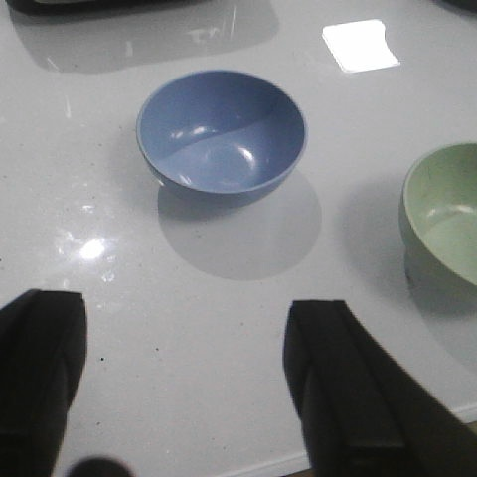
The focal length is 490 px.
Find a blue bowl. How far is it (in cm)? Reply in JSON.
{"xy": [223, 133], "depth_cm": 44.0}
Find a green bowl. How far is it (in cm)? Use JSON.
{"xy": [454, 204], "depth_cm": 38.9}
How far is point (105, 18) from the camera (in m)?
0.550
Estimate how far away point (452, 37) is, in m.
0.533
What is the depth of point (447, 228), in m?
0.382
